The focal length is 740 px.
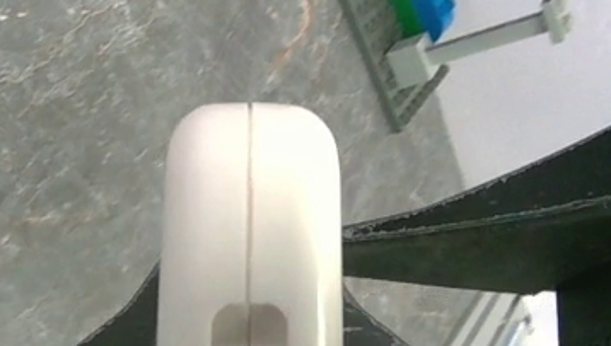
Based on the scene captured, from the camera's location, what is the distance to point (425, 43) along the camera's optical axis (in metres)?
0.610

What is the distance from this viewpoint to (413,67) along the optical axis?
0.605m

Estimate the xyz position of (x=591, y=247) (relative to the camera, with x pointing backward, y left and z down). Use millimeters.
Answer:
(-174, -66, 17)

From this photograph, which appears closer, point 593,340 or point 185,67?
point 593,340

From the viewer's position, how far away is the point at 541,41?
2.245 ft

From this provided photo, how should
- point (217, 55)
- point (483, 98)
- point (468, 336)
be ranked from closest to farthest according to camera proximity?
point (217, 55) < point (468, 336) < point (483, 98)

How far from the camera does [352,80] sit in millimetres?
576

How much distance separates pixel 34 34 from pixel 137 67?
0.064 meters

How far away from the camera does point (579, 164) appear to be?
163mm

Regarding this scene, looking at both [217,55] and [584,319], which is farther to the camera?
[217,55]

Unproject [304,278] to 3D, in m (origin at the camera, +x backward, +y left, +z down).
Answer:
(-0.062, 0.000, 0.009)

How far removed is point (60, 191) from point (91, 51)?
2.99 inches

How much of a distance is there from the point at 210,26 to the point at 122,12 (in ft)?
0.237

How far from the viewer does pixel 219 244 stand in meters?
0.063

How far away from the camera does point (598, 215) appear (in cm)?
15.7

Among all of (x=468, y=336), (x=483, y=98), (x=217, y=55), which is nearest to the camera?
(x=217, y=55)

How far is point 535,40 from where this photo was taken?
685 millimetres

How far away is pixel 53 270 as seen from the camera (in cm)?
32.5

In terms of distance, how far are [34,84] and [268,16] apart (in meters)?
0.204

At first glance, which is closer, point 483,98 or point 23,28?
point 23,28

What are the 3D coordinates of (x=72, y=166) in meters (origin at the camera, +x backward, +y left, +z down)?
(-0.343, 0.111, -0.003)
